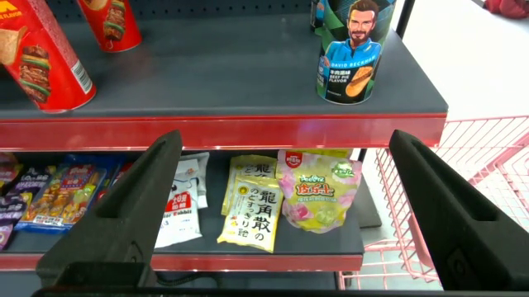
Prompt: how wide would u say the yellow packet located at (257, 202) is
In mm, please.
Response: roughly 122 mm

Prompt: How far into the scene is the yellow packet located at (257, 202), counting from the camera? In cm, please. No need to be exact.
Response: I'd estimate 71 cm.

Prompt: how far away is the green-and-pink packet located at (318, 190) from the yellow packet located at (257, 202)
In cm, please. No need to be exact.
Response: ~18 cm

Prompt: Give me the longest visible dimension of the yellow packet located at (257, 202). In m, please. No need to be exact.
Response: Probably 0.18 m.

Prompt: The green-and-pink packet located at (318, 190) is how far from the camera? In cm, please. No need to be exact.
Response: 61 cm, roughly.

